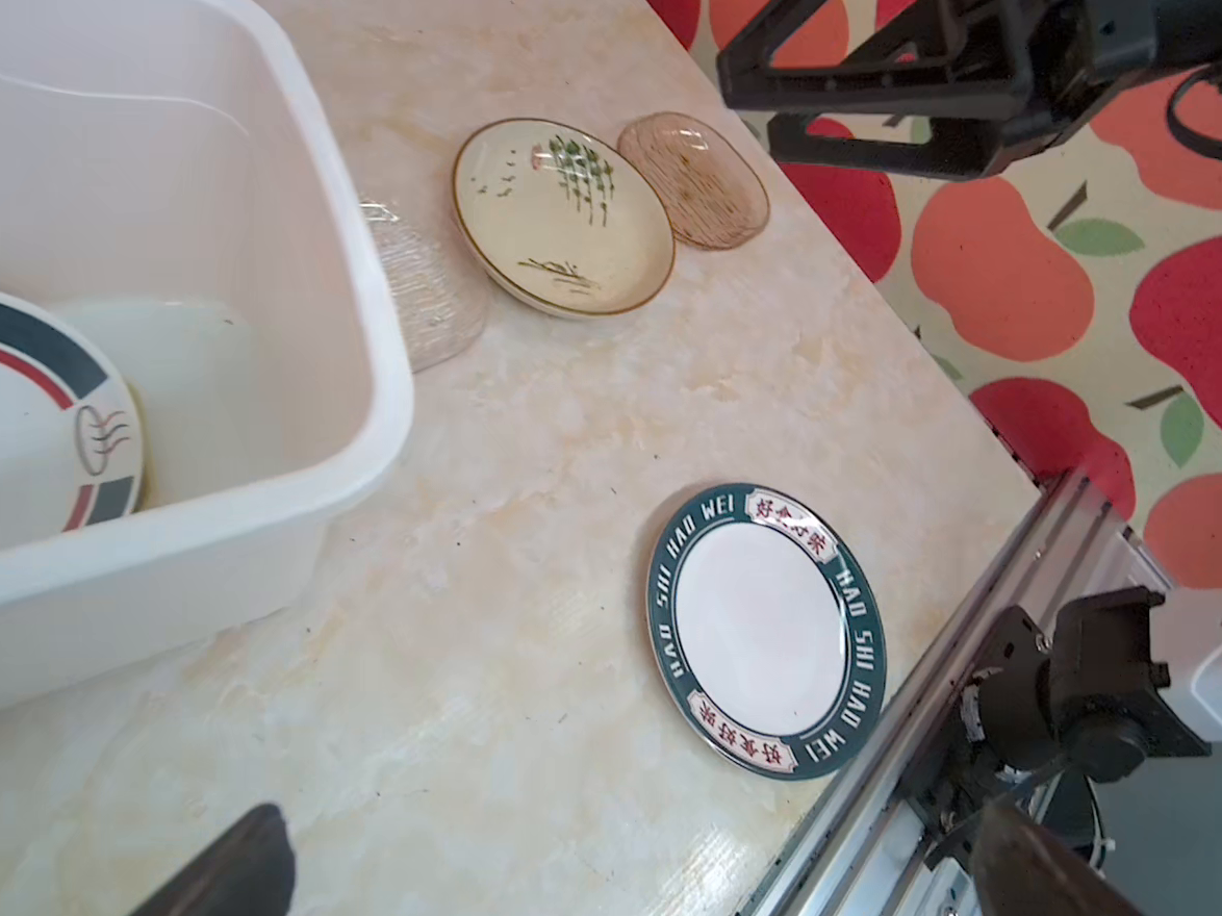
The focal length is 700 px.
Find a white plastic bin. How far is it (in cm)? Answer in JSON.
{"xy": [20, 122], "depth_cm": 29.6}
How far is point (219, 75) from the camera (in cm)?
30.4
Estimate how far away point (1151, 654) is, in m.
0.39
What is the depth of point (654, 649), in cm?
43.3
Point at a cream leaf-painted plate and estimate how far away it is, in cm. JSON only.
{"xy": [561, 212], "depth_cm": 55.8}
